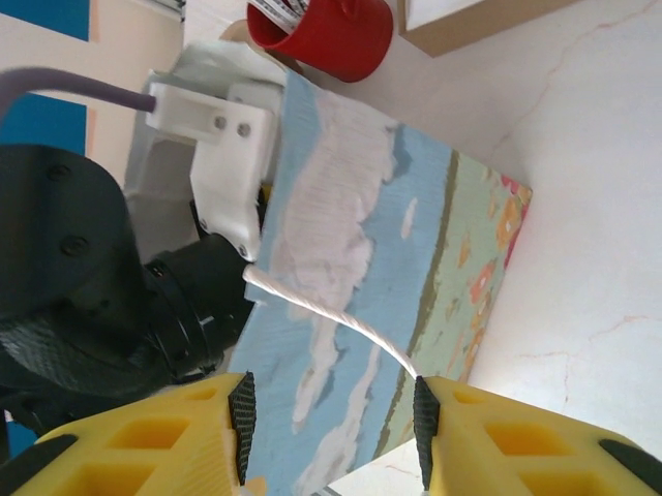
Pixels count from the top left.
Tell me how much farther the gripper must advance to line up with the red cup. Roughly is fine. Don't use digits.
thirty-six centimetres

How do I reposition the tool tip sideways and up or down so it's aimed at the red cup? Roughly is fine. Don't use digits.
one centimetre right and eight centimetres up

